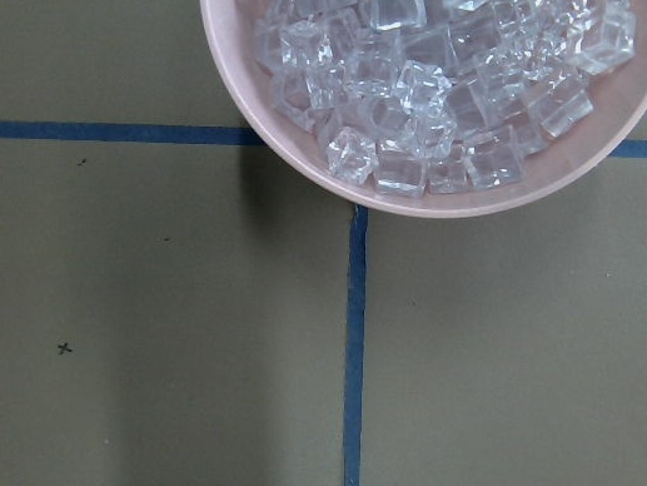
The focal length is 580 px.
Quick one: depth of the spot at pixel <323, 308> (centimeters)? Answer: The depth is 33.6 cm.
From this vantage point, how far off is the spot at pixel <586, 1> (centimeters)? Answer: The camera is 26.7 cm from the spot at pixel <586, 1>.
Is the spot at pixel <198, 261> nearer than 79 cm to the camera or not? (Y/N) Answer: Y
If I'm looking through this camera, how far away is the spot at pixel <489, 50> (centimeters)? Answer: About 27.2 cm from the camera.
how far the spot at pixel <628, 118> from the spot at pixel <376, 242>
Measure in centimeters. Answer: 14.8 cm
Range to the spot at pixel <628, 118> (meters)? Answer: It's about 0.236 m away.
